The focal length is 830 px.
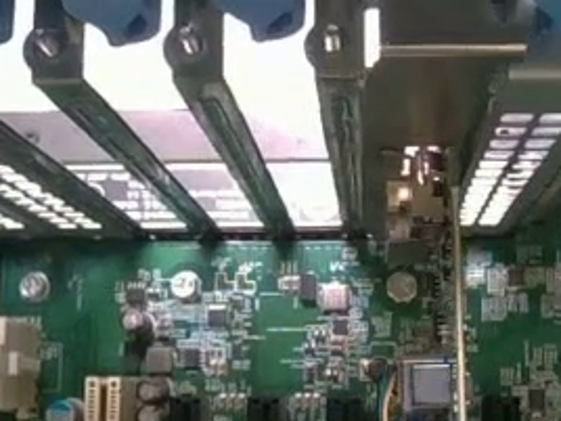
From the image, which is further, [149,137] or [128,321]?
[128,321]

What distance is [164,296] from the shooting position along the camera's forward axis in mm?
227

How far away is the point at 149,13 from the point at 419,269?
0.409 ft

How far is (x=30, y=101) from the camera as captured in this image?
5.49 inches

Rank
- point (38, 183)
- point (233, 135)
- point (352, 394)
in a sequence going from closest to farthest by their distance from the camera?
point (233, 135)
point (38, 183)
point (352, 394)

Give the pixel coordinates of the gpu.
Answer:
[415,419]

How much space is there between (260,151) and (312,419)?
0.087 meters

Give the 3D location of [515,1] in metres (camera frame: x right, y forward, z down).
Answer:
(0.032, 0.114, -0.028)

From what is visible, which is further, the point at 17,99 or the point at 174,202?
the point at 174,202

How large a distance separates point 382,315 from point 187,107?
10.5 centimetres

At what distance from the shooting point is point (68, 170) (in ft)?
0.574

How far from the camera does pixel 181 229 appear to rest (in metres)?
0.222

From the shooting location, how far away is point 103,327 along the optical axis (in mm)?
227

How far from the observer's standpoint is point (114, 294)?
22.9 centimetres

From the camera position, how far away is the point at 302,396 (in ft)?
0.710

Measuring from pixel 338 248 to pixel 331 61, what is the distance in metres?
0.110

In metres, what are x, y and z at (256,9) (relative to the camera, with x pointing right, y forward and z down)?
(-0.003, 0.114, -0.026)

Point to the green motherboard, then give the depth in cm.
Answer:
[252, 338], 22.2 cm

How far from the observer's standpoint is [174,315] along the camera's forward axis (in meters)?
0.226
